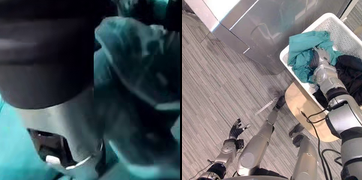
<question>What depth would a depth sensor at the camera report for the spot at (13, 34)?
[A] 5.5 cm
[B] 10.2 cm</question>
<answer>[A] 5.5 cm</answer>
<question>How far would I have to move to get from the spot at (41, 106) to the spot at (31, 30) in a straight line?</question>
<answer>2.2 cm</answer>
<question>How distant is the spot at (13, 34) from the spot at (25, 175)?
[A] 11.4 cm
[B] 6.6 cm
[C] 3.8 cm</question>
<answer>[B] 6.6 cm</answer>
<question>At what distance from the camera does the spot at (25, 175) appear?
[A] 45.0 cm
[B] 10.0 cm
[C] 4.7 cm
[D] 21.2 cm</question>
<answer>[B] 10.0 cm</answer>
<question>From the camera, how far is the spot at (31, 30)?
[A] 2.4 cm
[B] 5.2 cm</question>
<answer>[B] 5.2 cm</answer>
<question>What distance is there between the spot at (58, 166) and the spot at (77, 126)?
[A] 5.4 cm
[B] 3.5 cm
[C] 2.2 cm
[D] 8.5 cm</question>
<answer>[C] 2.2 cm</answer>
